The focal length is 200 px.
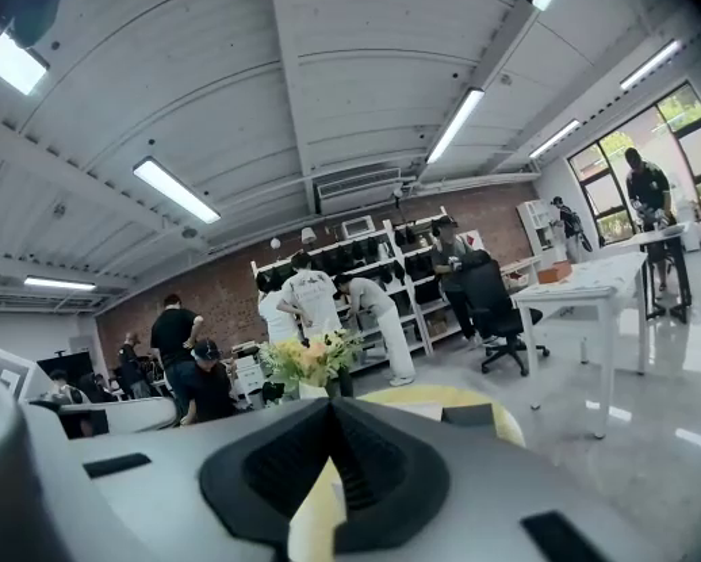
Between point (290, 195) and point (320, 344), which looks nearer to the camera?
point (320, 344)

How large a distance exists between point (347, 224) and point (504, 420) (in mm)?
2844

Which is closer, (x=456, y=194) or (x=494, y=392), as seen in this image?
(x=494, y=392)

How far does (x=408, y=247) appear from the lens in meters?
2.991

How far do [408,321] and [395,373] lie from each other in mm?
938

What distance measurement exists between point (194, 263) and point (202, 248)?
0.325 m

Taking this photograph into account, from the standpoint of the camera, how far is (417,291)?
288.7 centimetres

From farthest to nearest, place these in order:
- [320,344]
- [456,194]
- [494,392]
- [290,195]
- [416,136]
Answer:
1. [456,194]
2. [290,195]
3. [416,136]
4. [494,392]
5. [320,344]

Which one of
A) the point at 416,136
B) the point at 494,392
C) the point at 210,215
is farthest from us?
the point at 416,136

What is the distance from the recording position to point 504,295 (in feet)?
5.980

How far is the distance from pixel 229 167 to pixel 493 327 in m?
3.152

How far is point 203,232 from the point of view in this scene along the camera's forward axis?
2.912 m

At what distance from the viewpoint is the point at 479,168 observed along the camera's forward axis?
3.850 meters

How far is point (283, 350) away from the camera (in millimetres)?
394

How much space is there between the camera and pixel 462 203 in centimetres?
386.1

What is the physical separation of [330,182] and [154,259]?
3482 millimetres

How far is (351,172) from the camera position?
2.790 metres

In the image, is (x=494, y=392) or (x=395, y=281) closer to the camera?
(x=494, y=392)

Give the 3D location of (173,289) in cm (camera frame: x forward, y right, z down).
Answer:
(312.7, -342.2, 9.1)

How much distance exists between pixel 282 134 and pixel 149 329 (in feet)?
14.172

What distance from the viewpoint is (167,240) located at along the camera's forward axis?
101.11 inches

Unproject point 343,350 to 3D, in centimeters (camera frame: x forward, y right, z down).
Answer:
(44.1, -1.5, 15.5)

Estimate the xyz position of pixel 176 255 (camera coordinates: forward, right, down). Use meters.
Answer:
(3.130, -3.326, -0.572)
